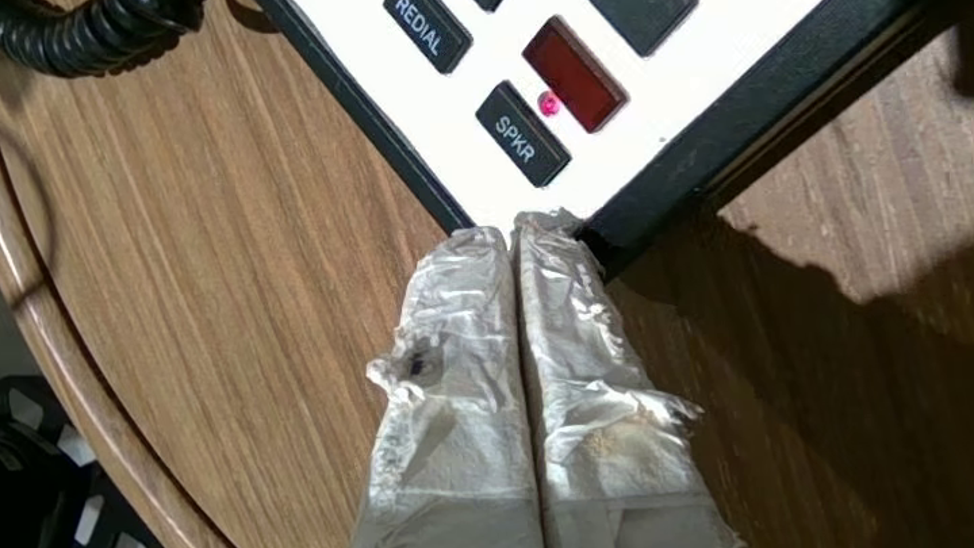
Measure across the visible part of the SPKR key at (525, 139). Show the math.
Real size: about 1.5 cm
Edges: (490, 96), (555, 176)
Size in pixels = sqrt((555 - 490)^2 + (176 - 96)^2) = 103 px
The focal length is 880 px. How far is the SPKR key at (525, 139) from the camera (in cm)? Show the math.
Depth = focal length * real size / size in pixels = 880 * 1.5 / 103 = 12.8 cm
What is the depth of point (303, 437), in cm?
23.1
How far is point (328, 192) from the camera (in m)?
0.198
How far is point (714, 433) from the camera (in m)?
0.163
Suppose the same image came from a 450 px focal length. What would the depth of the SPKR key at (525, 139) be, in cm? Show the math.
Depth = focal length * real size / size in pixels = 450 * 1.5 / 103 = 6.6 cm
